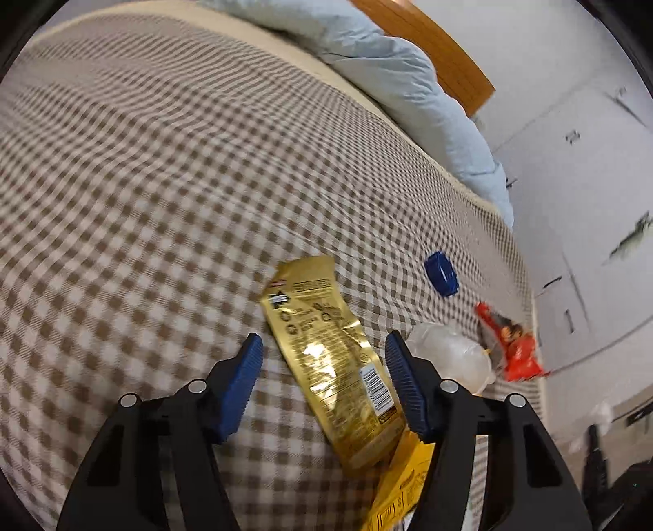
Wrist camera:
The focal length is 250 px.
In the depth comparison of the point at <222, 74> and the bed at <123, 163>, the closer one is the bed at <123, 163>.
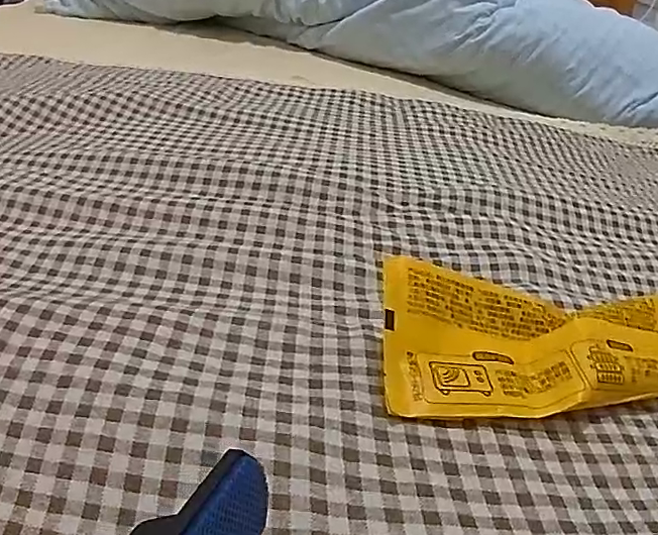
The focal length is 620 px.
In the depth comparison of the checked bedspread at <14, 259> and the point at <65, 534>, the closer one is the point at <65, 534>.
